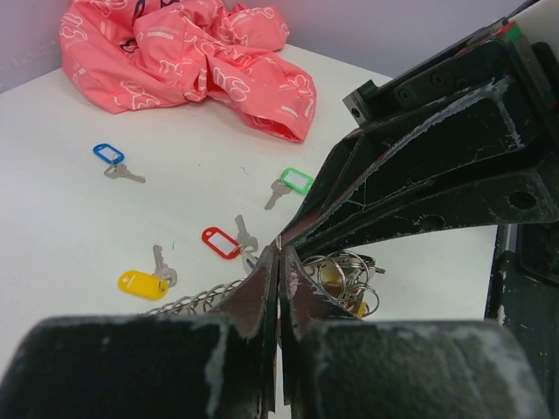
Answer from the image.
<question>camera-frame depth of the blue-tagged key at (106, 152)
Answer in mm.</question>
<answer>433 millimetres</answer>
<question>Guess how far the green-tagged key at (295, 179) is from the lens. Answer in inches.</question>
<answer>16.5 inches</answer>
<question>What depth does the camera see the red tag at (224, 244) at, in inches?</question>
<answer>14.0 inches</answer>
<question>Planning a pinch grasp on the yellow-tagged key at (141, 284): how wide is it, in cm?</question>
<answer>2.1 centimetres</answer>
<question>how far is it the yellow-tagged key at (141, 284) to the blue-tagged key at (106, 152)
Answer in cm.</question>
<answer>20.7 centimetres</answer>
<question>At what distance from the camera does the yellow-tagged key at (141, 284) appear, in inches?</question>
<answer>12.5 inches</answer>
